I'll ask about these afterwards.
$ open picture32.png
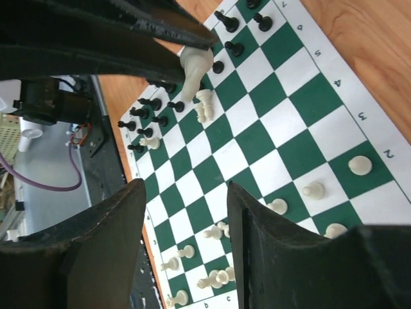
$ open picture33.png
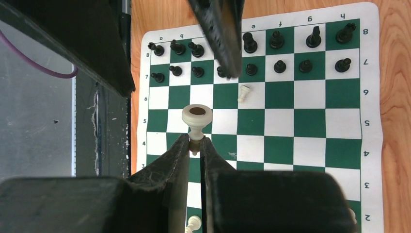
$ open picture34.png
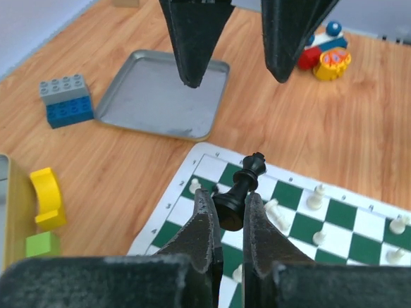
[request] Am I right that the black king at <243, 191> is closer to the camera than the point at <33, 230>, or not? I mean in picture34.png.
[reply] Yes.
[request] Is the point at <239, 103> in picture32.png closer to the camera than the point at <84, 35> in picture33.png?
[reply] No.
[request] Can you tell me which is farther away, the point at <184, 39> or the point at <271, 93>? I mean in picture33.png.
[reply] The point at <184, 39>.
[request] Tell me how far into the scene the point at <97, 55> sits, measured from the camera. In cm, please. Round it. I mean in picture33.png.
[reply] 12 cm.
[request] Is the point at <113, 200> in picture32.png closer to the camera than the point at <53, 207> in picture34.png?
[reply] Yes.
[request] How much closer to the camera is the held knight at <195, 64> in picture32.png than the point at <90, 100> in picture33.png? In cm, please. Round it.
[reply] 25 cm.
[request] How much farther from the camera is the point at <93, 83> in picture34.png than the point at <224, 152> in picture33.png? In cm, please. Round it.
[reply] 25 cm.
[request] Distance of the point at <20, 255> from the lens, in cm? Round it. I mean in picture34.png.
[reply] 33 cm.
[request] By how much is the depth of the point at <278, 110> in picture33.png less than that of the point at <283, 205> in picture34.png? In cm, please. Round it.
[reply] 11 cm.
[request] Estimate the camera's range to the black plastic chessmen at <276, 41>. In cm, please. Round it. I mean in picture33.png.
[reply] 27 cm.
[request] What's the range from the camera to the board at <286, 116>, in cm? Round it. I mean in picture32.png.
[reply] 28 cm.
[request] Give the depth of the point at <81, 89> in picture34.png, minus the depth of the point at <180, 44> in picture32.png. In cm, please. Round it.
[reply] 35 cm.
